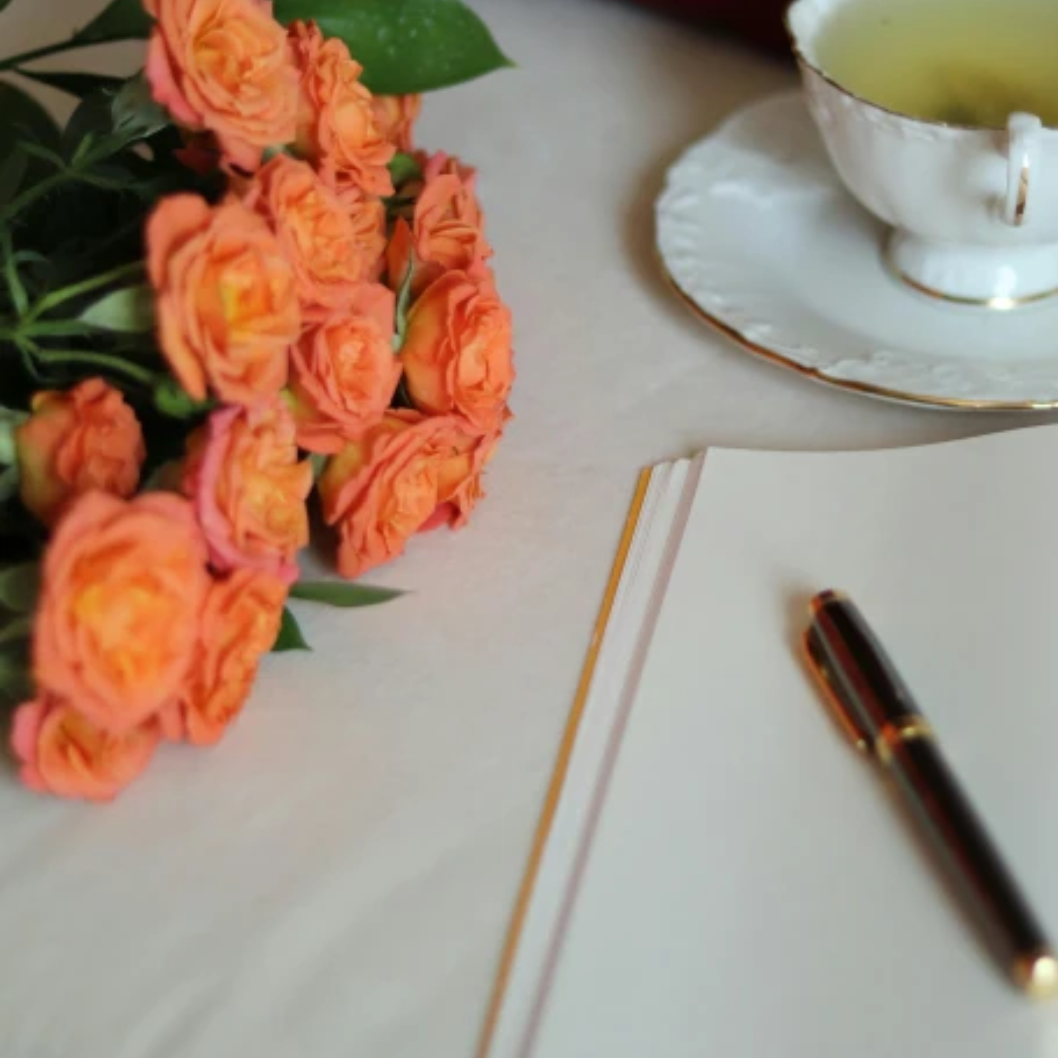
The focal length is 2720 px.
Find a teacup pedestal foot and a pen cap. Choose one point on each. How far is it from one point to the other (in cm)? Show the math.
Teacup pedestal foot: at (984, 270), depth ≈ 72.5 cm
Pen cap: at (859, 666), depth ≈ 58.9 cm
Difference in the image plane ≈ 9.9 cm
Depth difference = 72.5 − 58.9 = 13.6 cm
Total distance = √(difference in the image plane² + depth difference²) = √(9.9² + 13.6²) = 16.8 cm
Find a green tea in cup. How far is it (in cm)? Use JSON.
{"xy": [998, 45], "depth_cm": 74.4}
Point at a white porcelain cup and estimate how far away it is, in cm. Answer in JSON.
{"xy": [1005, 170], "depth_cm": 68.5}
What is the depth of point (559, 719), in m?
0.602
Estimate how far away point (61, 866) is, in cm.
57.4
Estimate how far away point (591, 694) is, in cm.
60.5
